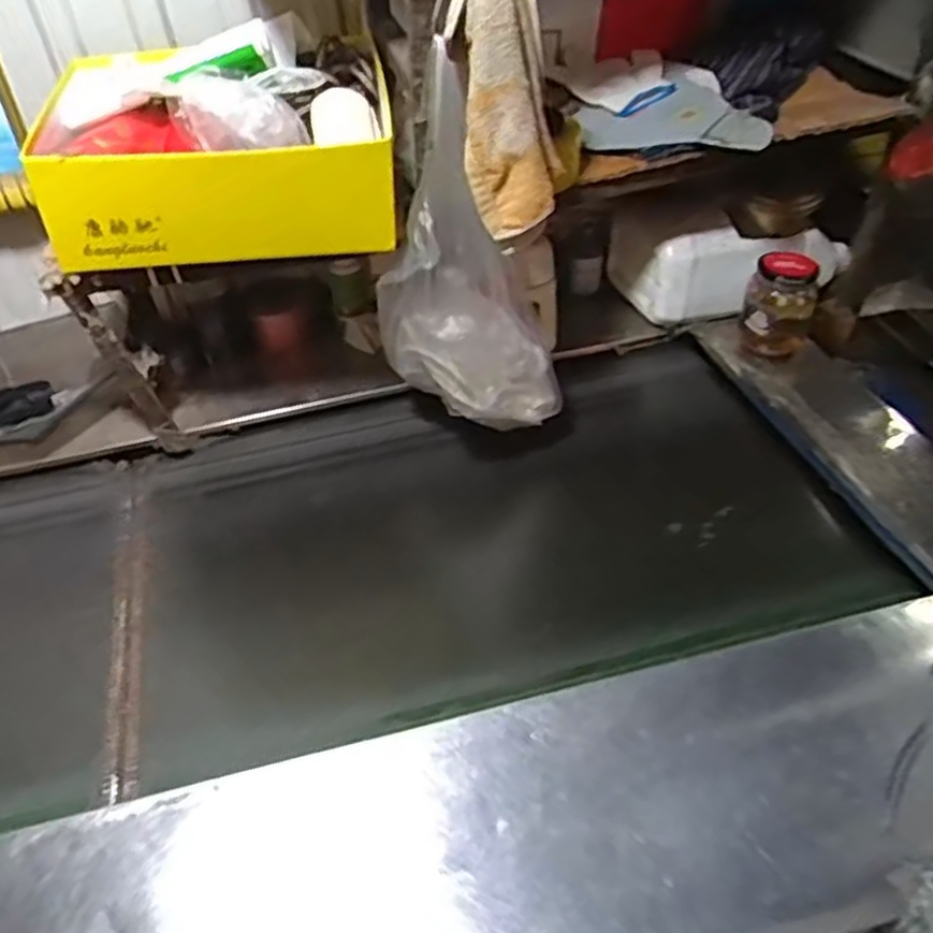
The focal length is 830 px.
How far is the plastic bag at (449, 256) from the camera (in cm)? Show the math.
Opposite edges: (437, 37), (557, 415)
Actual size ≈ 41.2 cm
Size in pixels = √((557 - 437)² + (415 - 37)²) = 397 px
Depth = focal length × actual size / size in pixels = 830 × 41.2 / 397 = 86.1 cm
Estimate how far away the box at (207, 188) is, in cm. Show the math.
Opposite edges: (22, 167), (393, 143)
Actual size ≈ 38.8 cm
Size in pixels = √((393 - 22)² + (167 - 143)²) = 372 px
Depth = focal length × actual size / size in pixels = 830 × 38.8 / 372 = 86.6 cm
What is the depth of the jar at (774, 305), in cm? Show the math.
Opposite edges: (792, 251), (766, 358)
Actual size ≈ 14.2 cm
Size in pixels = √((792 - 766)² + (358 - 251)²) = 110 px
Depth = focal length × actual size / size in pixels = 830 × 14.2 / 110 = 107.1 cm
